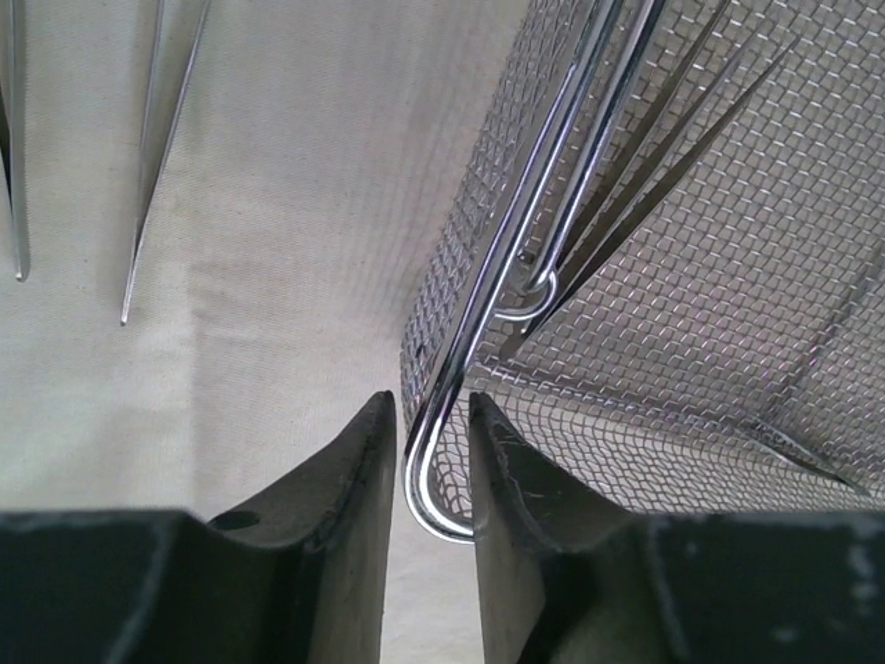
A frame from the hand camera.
From the wrist camera view, how far is the beige cloth seen at <25, 407> from the fingertips? I need it in inches.
Answer: 5.6 in
